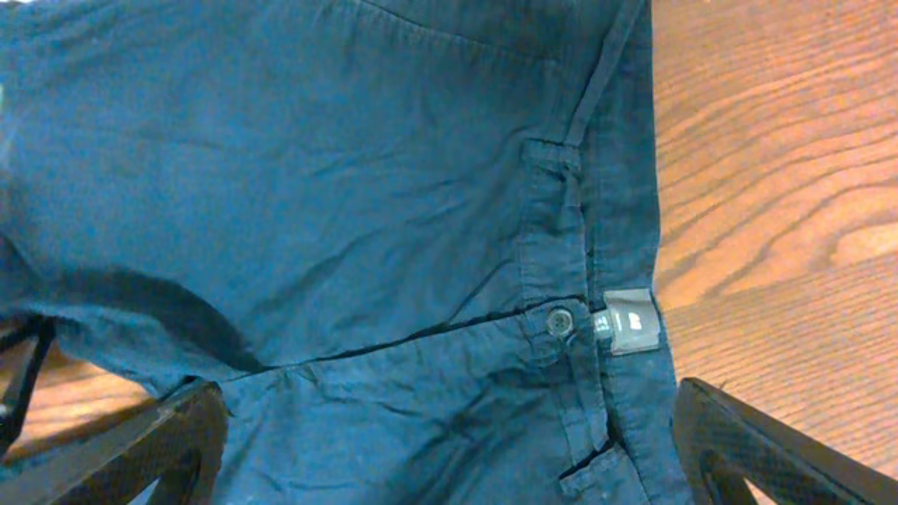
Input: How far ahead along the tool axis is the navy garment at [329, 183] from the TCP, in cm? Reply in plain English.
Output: The along-axis distance from the fingertips to the navy garment at [329, 183] works out to 24.3 cm.
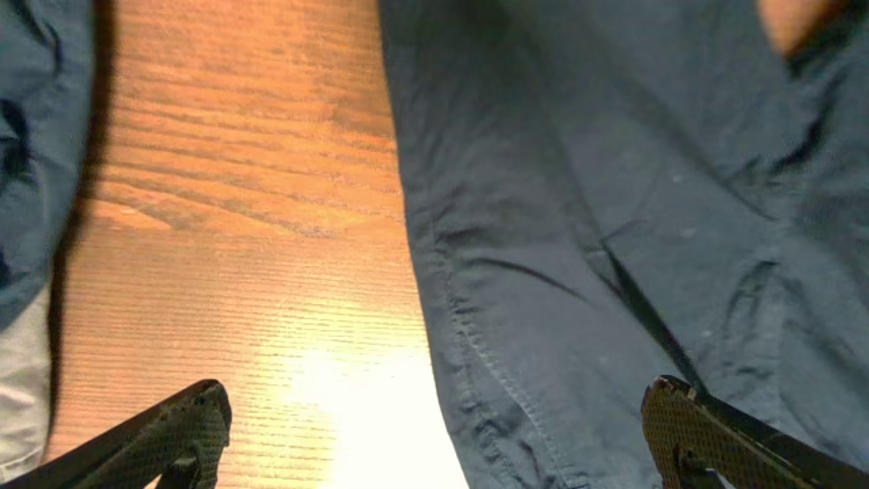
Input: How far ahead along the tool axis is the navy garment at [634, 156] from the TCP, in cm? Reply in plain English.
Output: The along-axis distance from the fingertips to the navy garment at [634, 156] works out to 21.3 cm.
